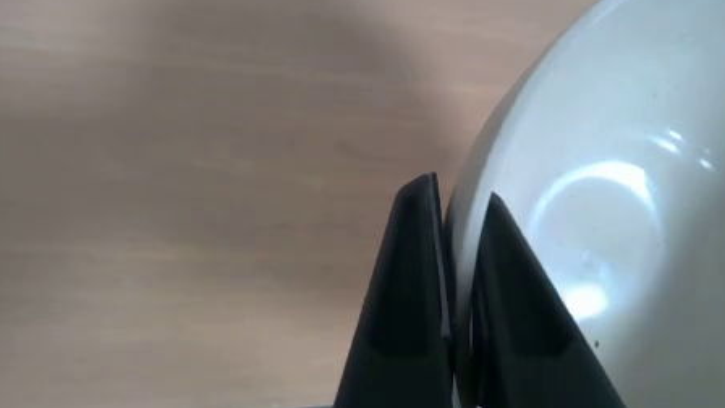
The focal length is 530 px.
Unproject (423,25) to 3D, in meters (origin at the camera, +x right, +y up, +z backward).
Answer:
(0.031, 0.090, -0.268)

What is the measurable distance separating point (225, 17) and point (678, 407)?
23.3 cm

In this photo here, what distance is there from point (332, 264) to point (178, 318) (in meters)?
0.059

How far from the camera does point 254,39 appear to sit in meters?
0.241

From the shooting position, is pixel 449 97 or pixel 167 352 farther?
pixel 449 97

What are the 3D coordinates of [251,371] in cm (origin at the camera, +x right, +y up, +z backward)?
(-3.9, -6.0, -19.1)

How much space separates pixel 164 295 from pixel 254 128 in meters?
0.076

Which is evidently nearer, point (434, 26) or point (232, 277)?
point (232, 277)

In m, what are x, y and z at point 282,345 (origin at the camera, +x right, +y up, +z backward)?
(-0.029, -0.052, -0.196)

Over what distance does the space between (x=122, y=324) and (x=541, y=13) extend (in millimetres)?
260

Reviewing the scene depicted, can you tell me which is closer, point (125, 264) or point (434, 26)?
point (125, 264)

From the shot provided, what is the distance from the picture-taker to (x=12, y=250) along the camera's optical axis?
18.7 centimetres

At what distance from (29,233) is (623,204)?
201 millimetres

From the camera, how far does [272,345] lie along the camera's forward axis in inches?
7.71

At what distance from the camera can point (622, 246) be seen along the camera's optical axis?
6.53 inches

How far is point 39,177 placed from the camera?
0.198m

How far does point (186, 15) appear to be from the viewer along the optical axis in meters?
0.237

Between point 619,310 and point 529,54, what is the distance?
0.163m

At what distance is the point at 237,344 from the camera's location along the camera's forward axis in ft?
0.633

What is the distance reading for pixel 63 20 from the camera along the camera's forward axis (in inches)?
8.74

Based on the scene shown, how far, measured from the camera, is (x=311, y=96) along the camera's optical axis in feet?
0.778
